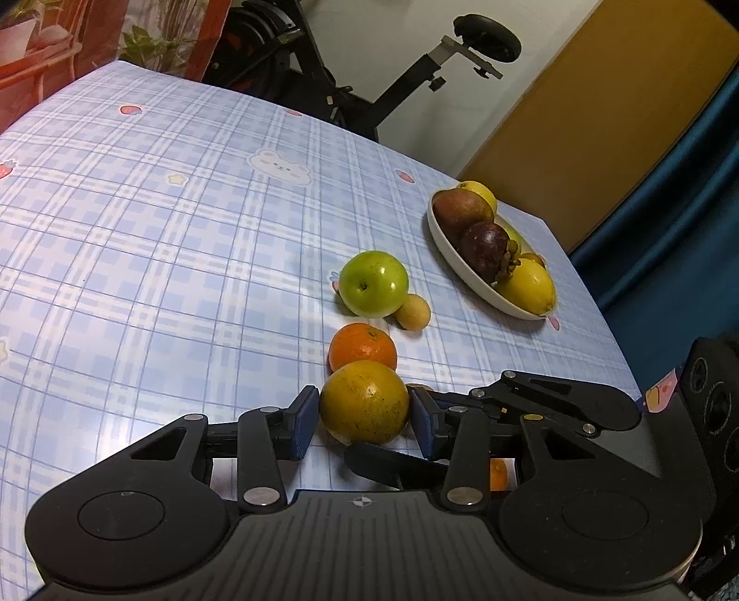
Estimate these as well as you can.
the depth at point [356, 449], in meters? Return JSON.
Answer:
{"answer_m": 0.132}
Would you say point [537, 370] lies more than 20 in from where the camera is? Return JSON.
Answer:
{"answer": false}
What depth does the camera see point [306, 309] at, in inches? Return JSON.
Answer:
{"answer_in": 8.5}
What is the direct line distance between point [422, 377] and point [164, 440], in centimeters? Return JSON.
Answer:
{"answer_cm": 17.8}
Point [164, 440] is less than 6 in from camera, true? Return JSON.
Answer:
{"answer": true}
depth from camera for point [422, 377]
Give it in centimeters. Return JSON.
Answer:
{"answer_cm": 22.9}
